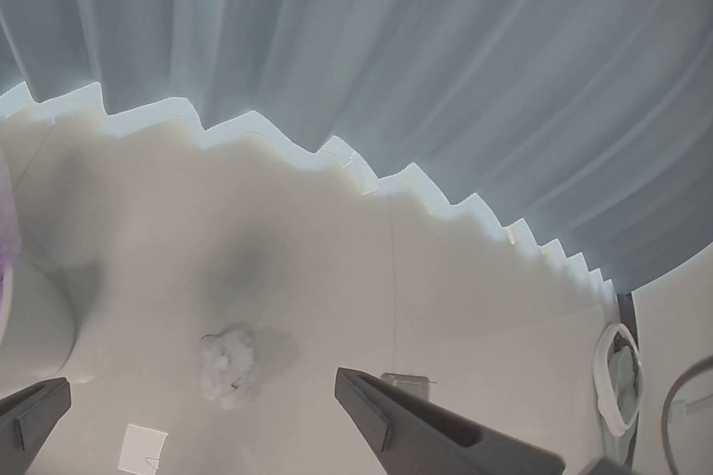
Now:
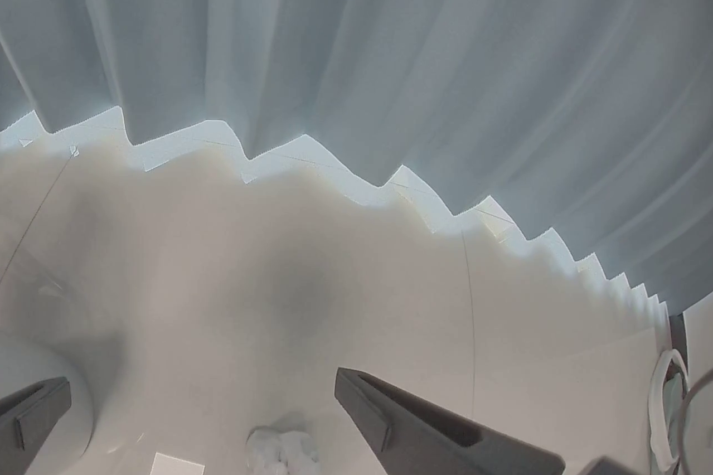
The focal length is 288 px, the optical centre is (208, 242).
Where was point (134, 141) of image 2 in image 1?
[109, 112]
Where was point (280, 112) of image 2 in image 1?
[230, 90]
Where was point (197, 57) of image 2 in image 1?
[165, 44]
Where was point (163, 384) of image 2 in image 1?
[131, 302]
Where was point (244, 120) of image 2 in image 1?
[201, 96]
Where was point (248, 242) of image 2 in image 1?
[202, 194]
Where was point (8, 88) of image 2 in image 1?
[2, 63]
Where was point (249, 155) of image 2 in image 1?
[205, 126]
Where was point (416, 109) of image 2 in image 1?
[336, 88]
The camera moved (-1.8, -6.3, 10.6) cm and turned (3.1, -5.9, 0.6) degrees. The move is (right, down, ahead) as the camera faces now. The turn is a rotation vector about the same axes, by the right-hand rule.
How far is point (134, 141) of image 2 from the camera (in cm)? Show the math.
Same point in image 1: (109, 112)
Lens distortion: too large to triangulate
Estimated depth ≈ 50.4 cm
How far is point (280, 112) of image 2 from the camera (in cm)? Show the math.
Same point in image 1: (230, 90)
Lens distortion: too large to triangulate
Estimated depth ≈ 41.4 cm
